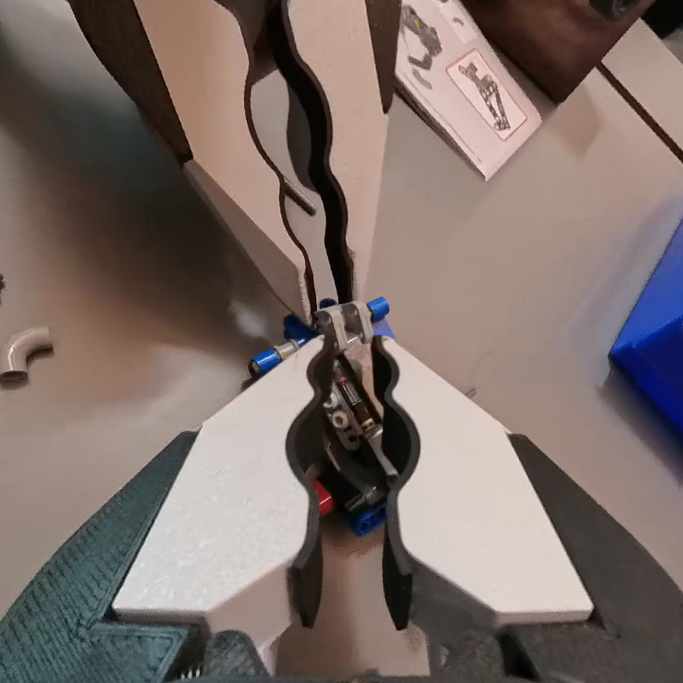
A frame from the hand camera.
Taking depth into account, the point at [345, 225] and the point at [187, 285] are 2.8 inches apart.
Weighing the point at [407, 483] against the point at [187, 285] for camera distance, the nearer is the point at [407, 483].
Given the point at [345, 225] and the point at [120, 545], the farther one from the lens is the point at [345, 225].
The estimated depth of the point at [60, 148] from the camera is 7.7 inches.
The distance from the camera to the point at [659, 94] is 18.6 inches.
The picture puts the point at [368, 563] at a depth of 6.6 inches.
